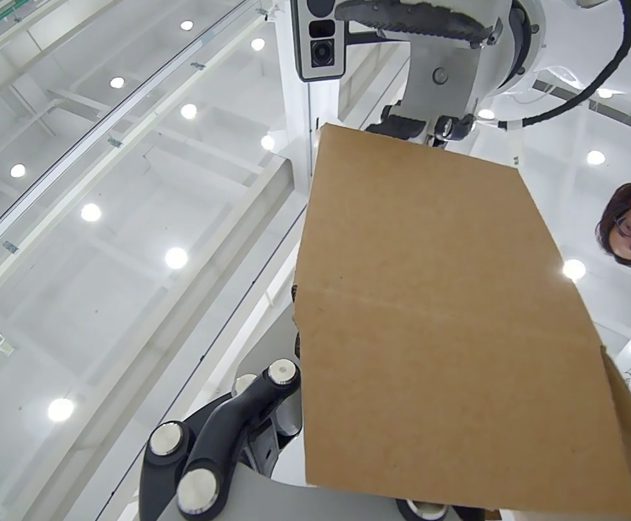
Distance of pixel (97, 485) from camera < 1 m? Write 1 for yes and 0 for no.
0
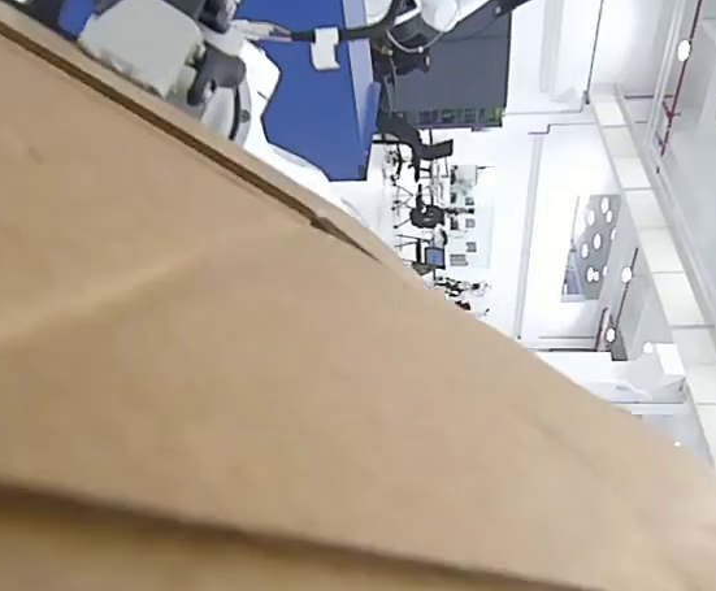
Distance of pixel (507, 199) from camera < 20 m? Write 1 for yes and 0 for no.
1
